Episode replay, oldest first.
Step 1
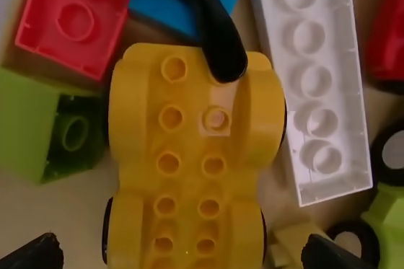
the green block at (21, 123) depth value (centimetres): 9.2
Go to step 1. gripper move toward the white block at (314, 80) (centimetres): 5.2 right, 4.8 up, 4.0 forward
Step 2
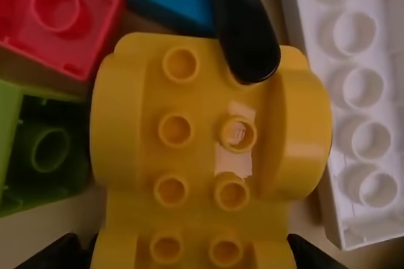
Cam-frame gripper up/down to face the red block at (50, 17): up
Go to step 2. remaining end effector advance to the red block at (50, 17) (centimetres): 1.9
